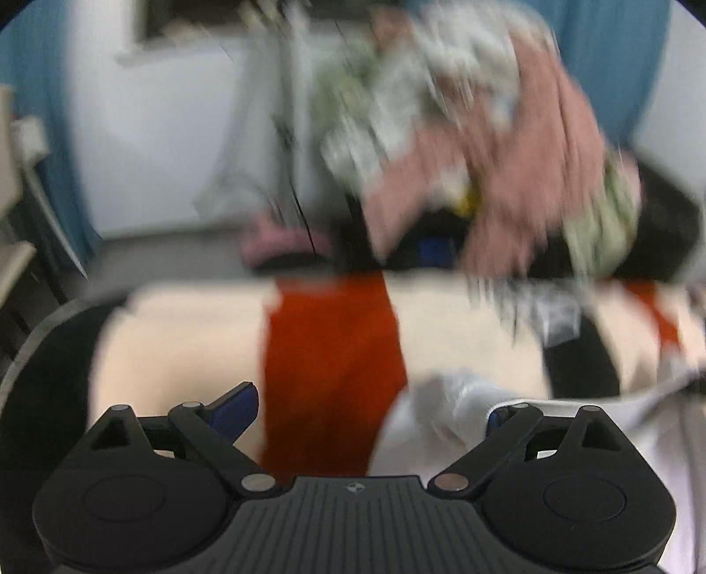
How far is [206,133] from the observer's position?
0.90 metres

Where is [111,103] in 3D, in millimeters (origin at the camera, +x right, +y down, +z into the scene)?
(-818, -690, 711)

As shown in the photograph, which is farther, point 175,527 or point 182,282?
point 182,282

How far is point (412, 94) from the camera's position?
0.59 metres

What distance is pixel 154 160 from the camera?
35.74 inches

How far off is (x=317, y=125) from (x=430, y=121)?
1.241 ft

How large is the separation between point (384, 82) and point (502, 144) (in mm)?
308

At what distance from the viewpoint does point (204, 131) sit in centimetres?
88.7

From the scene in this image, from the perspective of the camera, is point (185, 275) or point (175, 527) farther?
point (185, 275)

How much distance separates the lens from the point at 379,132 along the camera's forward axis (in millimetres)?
653

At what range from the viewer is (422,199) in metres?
0.65

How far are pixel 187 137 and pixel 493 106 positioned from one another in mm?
926

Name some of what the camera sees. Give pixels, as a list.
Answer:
- white garment [446,411]

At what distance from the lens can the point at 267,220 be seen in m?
1.08

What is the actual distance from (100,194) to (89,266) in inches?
12.10

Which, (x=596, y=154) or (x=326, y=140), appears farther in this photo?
(x=326, y=140)

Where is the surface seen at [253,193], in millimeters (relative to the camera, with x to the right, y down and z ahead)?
(-364, -412, 1090)

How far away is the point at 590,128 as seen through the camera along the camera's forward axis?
480 millimetres
